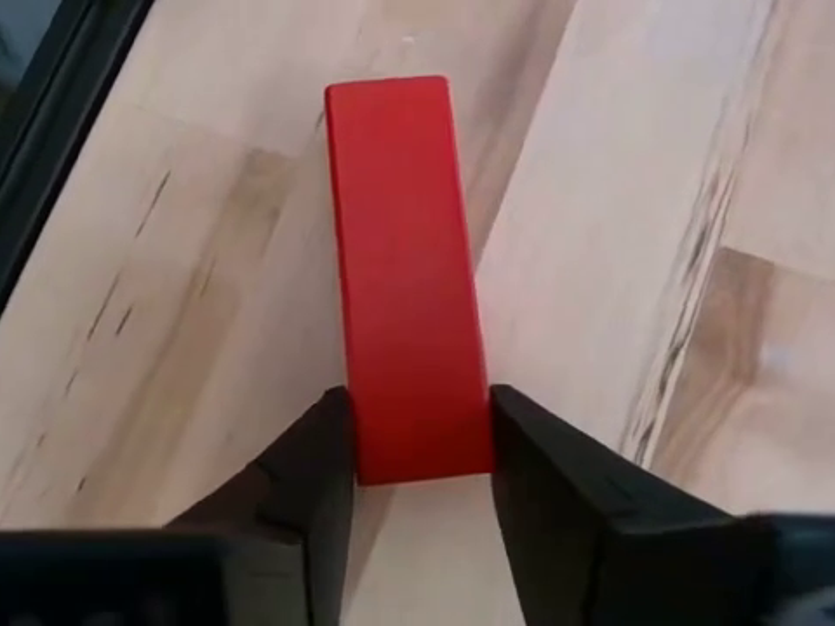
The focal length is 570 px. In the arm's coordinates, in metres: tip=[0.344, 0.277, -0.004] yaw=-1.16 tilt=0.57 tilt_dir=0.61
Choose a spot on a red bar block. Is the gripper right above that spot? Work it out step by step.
Red bar block: pixel (409, 294)
Going straight down, the gripper lands at: (423, 411)
Error right in the picture ≈ -0.002 m
Error up in the picture ≈ 0.020 m
Picture right, in the arm's axes = (cos(yaw), sin(yaw)) = (cos(-1.16), sin(-1.16)) = (0.399, -0.917)
Picture up, in the arm's axes = (-sin(yaw), cos(yaw)) = (0.917, 0.399)
Move = error right × picture right + error up × picture up = -0.002 × (0.399, -0.917) + 0.020 × (0.917, 0.399) = (0.018, 0.010) m
Target = tip + move = (0.344, 0.277) + (0.018, 0.010) = (0.362, 0.287) m
Distance to move = √(0.018² + 0.010²) = 0.021 m
Lined up (within 0.02 m)? 0.021 ≥ 0.02, so no
